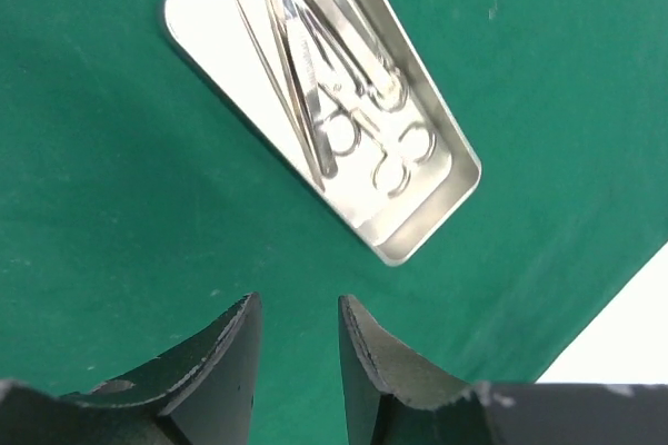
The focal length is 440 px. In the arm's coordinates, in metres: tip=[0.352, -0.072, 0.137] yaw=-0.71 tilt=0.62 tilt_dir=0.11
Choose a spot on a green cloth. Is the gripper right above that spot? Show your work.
Green cloth: at (126, 207)
Where the gripper would land: (217, 199)
Offset right in the picture ≈ -0.049 m
Offset up in the picture ≈ 0.003 m
Picture right, in the arm's axes = (cos(yaw), sin(yaw)) = (cos(-0.71), sin(-0.71)) = (0.758, -0.652)
Picture up, in the arm's axes = (-sin(yaw), cos(yaw)) = (0.652, 0.758)
Move = offset right × picture right + offset up × picture up = -0.049 × (0.758, -0.652) + 0.003 × (0.652, 0.758) = (-0.035, 0.034) m
Target = tip + move = (0.352, -0.072) + (-0.035, 0.034) = (0.317, -0.038) m
Length of the move = √((-0.035)² + 0.034²) = 0.049 m
Lined up (within 0.02 m)? 0.049 ≥ 0.02, so no
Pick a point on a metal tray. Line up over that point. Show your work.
Metal tray: at (392, 223)
Where the gripper would land: (217, 199)
Offset right in the picture ≈ 0.119 m
Offset up in the picture ≈ -0.034 m
Picture right, in the arm's axes = (cos(yaw), sin(yaw)) = (cos(-0.71), sin(-0.71)) = (0.758, -0.652)
Picture up, in the arm's axes = (-sin(yaw), cos(yaw)) = (0.652, 0.758)
Move = offset right × picture right + offset up × picture up = 0.119 × (0.758, -0.652) + (-0.034) × (0.652, 0.758) = (0.068, -0.103) m
Target = tip + move = (0.352, -0.072) + (0.068, -0.103) = (0.420, -0.175) m
Length of the move = √(0.068² + (-0.103)²) = 0.123 m
Lined up to begin with (within 0.02 m)? 0.123 ≥ 0.02, so no
